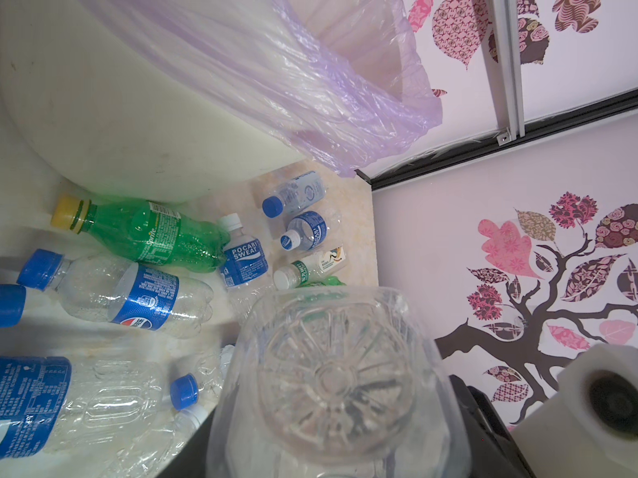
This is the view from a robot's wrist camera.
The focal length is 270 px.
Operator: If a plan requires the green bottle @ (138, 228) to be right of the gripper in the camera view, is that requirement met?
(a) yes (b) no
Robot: (b) no
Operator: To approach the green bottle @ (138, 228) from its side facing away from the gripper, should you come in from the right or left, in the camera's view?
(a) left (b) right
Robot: (a) left
